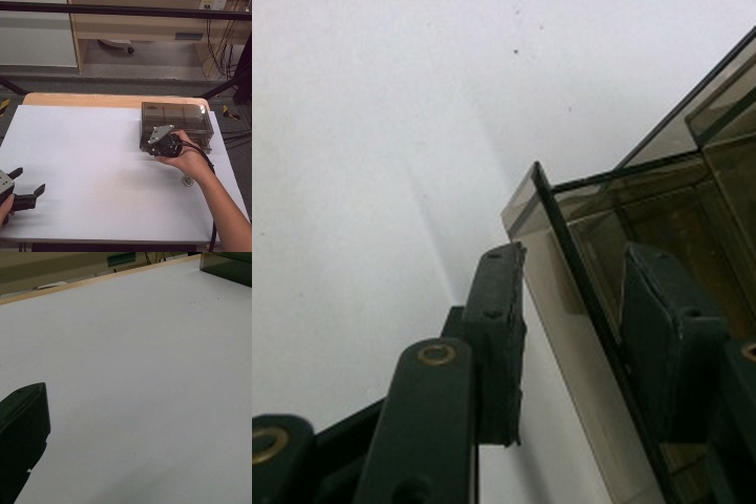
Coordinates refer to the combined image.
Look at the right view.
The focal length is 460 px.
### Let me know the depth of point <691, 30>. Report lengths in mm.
216 millimetres

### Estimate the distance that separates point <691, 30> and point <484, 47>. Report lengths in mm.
108 millimetres

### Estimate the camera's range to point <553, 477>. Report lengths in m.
0.140 metres

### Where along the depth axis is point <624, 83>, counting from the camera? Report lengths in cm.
19.5 centimetres

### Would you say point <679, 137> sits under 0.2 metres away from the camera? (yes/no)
Yes

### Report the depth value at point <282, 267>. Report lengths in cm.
14.0 centimetres

